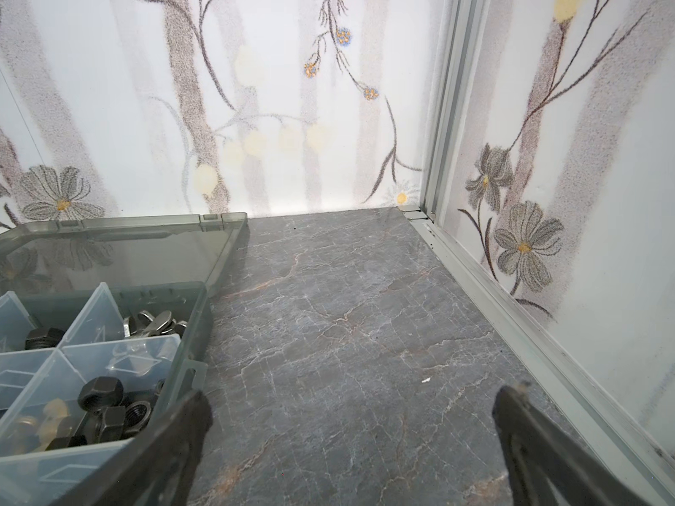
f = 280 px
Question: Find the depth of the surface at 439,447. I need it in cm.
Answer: The depth is 20.3 centimeters.

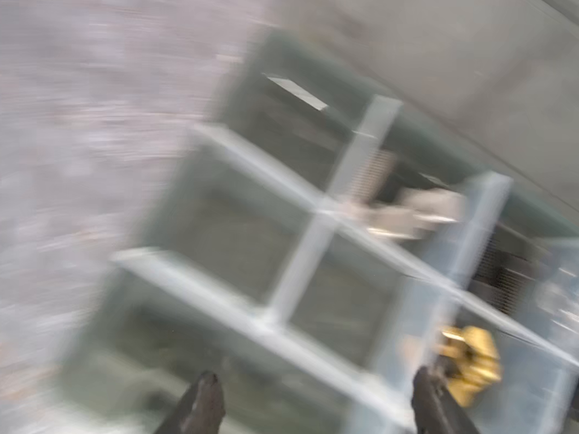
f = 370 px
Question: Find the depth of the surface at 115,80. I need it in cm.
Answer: The depth is 23.2 centimeters.

